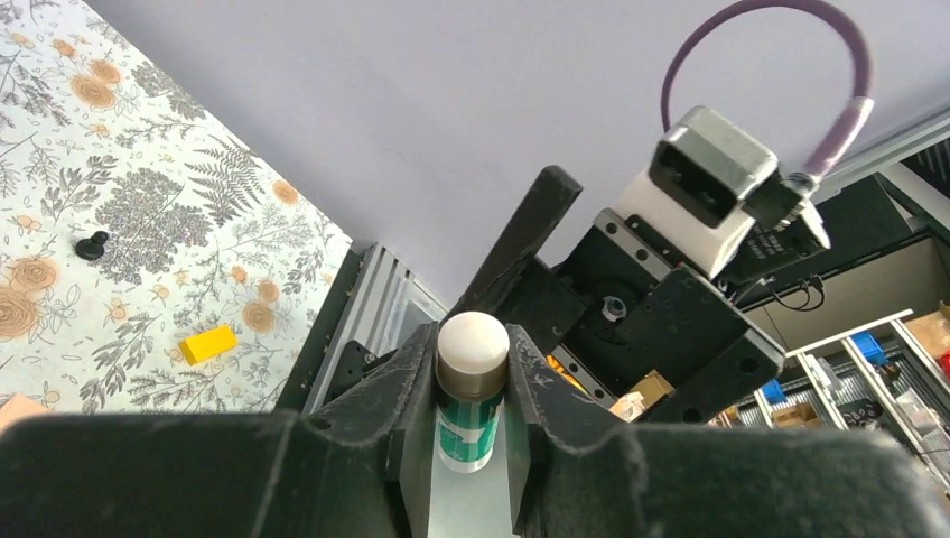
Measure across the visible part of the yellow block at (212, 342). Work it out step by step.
True span ≈ 5.0 cm
Opposite edges: (184, 353), (234, 335)
Span in the image = √((234 − 184)² + (353 − 335)²) = 53 px
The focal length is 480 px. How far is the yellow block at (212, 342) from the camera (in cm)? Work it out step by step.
Depth = focal length × true span ÷ span in the image = 480 × 5.0 ÷ 53 = 45.3 cm
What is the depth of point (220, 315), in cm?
52.1
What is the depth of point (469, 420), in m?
0.131
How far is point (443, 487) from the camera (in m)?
0.663
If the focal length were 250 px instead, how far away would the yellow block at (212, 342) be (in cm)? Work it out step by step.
Depth = focal length × true span ÷ span in the image = 250 × 5.0 ÷ 53 = 23.6 cm
